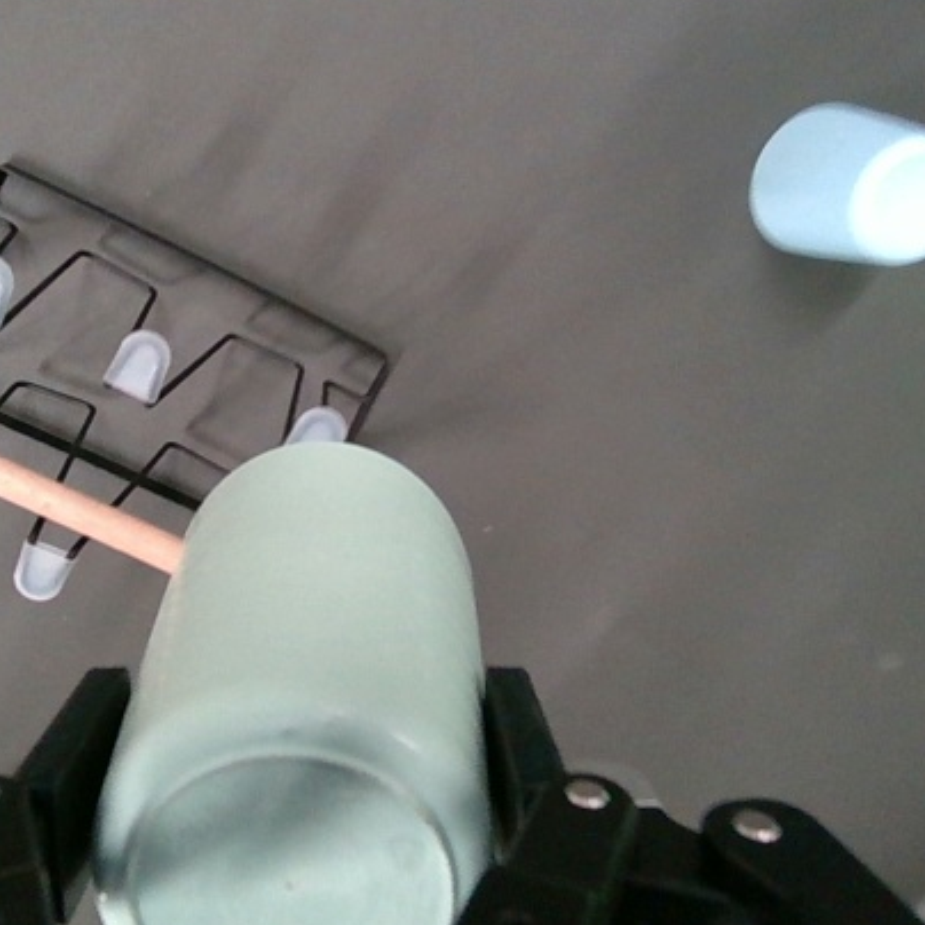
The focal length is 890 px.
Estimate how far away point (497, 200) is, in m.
0.465
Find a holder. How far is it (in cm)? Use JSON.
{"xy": [159, 372], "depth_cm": 32.9}
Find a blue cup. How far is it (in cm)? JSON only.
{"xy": [864, 186], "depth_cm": 38.8}
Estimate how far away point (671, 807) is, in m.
0.613
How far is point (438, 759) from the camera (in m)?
0.123
